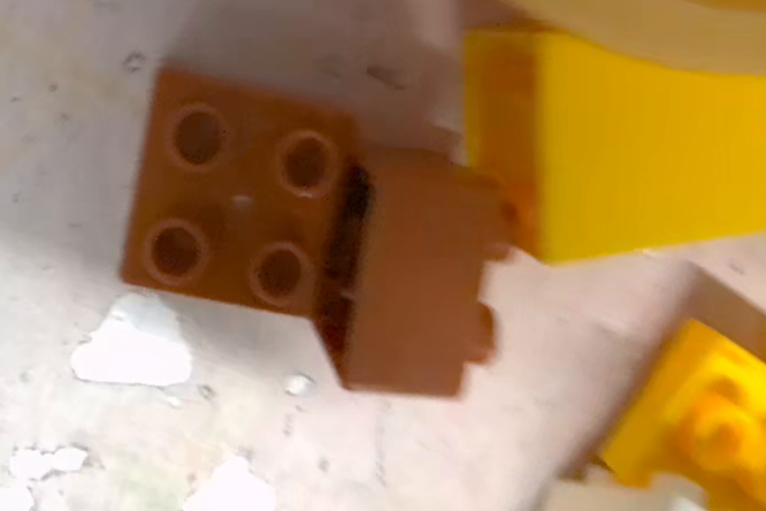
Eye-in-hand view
How much is the width of the brown lego seen at x=246, y=153? Reply in plain English.

To fit around the brown lego seen at x=246, y=153, the fingers should spread 30 millimetres.

Camera-to-brown lego seen at x=246, y=153 range? Reply in plain English.

In this image, the depth of the brown lego seen at x=246, y=153 is roughly 115 millimetres.

